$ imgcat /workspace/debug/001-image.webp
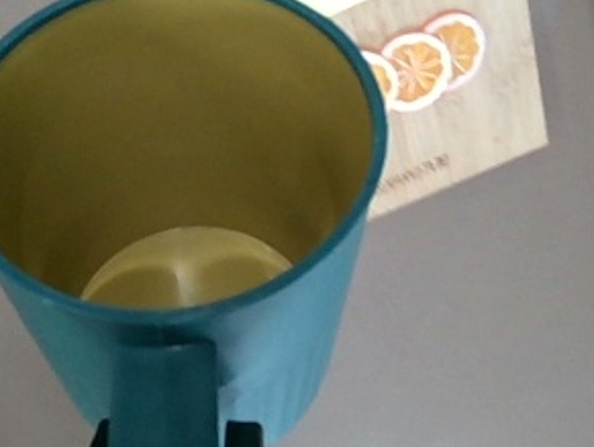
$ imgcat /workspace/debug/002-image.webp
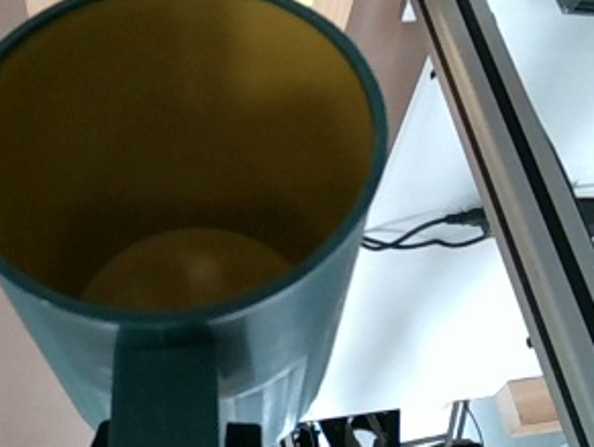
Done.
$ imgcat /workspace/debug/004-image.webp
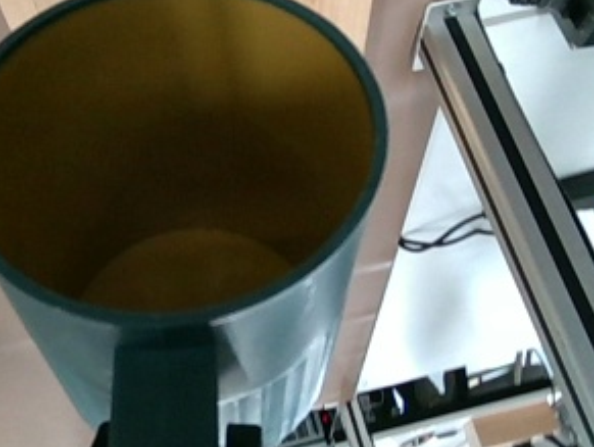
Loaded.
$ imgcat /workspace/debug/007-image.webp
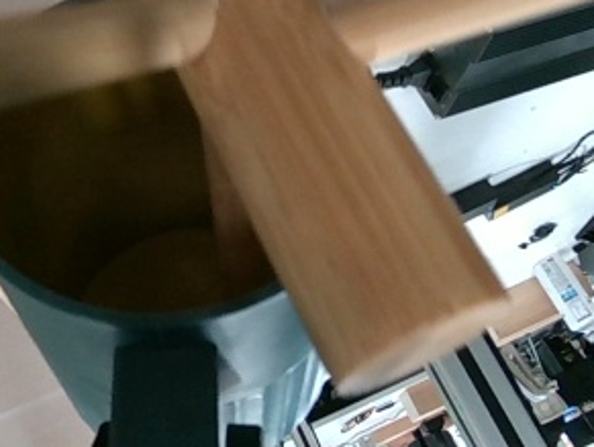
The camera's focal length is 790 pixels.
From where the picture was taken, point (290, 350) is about fifteen centimetres away.
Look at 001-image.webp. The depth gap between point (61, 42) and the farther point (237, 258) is seven centimetres.
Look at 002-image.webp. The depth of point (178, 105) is nineteen centimetres.
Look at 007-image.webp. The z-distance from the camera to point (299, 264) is ten centimetres.
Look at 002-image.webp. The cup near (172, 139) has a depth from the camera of twenty centimetres.
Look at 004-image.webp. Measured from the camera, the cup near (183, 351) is thirteen centimetres away.
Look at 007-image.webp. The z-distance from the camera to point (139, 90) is eighteen centimetres.
